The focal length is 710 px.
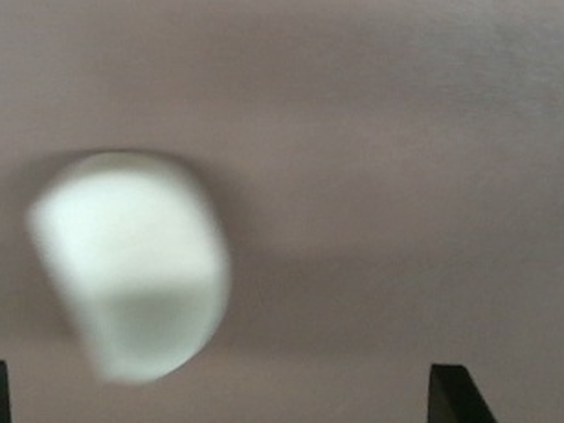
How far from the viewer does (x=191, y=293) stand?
23.3 cm

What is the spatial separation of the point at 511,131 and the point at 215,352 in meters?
0.128

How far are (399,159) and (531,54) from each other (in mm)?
59

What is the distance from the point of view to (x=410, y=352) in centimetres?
26.3

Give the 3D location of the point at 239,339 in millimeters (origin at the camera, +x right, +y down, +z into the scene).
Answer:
(-15, 43, 251)

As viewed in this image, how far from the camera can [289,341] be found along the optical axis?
0.834ft

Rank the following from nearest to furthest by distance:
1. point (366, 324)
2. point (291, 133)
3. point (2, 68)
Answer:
point (2, 68) < point (291, 133) < point (366, 324)

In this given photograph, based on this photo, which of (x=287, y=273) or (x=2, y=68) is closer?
(x=2, y=68)

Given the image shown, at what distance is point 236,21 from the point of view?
0.734 feet

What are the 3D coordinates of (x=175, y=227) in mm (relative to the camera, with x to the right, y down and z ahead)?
(-34, 5, 226)

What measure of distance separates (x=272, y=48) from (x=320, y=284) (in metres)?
0.082

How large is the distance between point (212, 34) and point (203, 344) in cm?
10.5

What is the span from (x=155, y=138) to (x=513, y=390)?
162mm

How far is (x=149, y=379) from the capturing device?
249mm

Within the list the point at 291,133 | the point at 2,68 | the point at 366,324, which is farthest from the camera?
the point at 366,324

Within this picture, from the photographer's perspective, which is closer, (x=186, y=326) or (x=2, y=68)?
(x=2, y=68)

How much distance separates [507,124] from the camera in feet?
0.813

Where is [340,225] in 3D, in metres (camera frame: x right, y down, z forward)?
(0.020, 0.004, 0.247)

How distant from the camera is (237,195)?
23.8 centimetres

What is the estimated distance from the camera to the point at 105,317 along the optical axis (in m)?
0.228

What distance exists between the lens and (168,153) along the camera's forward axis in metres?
0.231

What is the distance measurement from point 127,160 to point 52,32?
4.7 centimetres

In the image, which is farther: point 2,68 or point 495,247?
point 495,247
